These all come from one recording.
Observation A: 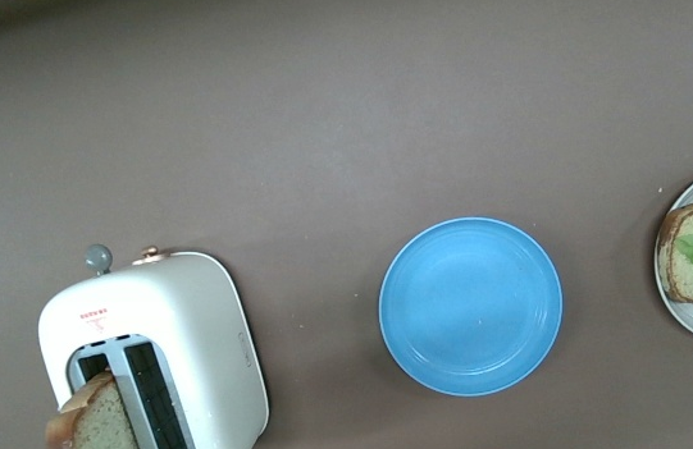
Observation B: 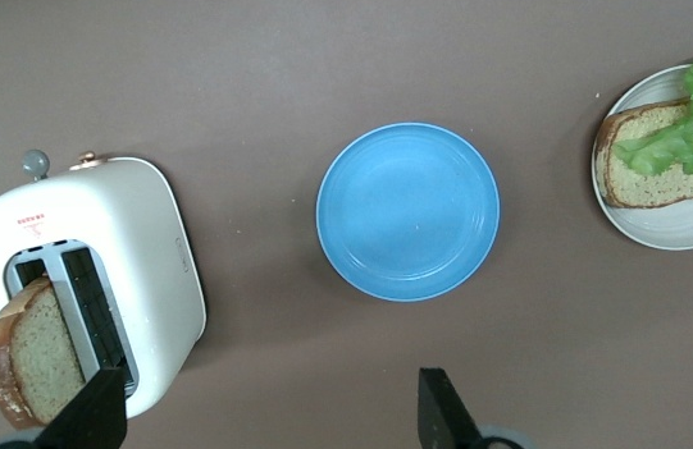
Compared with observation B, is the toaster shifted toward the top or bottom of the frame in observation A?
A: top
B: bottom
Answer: B
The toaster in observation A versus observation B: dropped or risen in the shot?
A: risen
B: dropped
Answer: B
